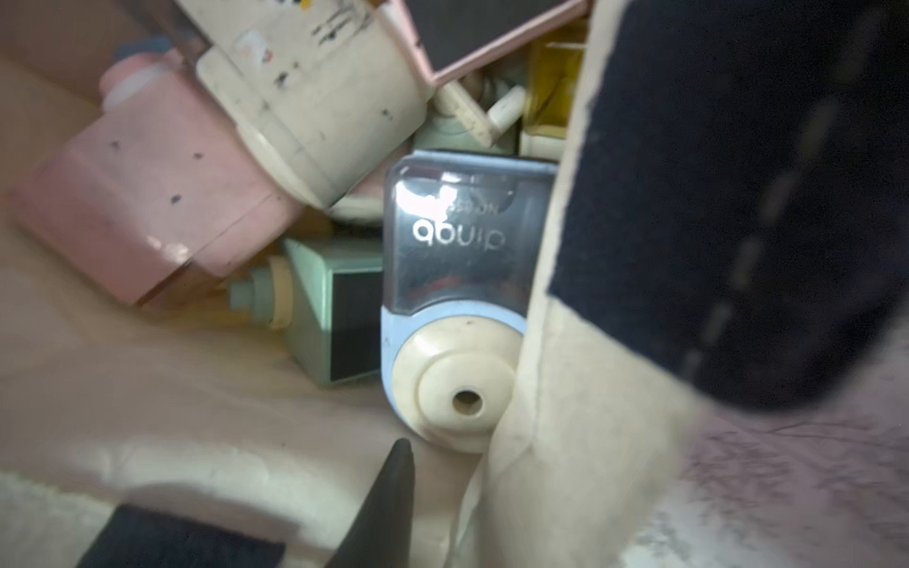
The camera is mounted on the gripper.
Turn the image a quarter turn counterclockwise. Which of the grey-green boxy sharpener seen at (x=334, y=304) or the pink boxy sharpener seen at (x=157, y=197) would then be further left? The pink boxy sharpener.
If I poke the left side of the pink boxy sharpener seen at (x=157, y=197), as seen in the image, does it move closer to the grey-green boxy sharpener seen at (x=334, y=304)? Yes.
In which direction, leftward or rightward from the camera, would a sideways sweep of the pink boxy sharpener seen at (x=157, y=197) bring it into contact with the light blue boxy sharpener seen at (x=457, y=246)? Rightward.
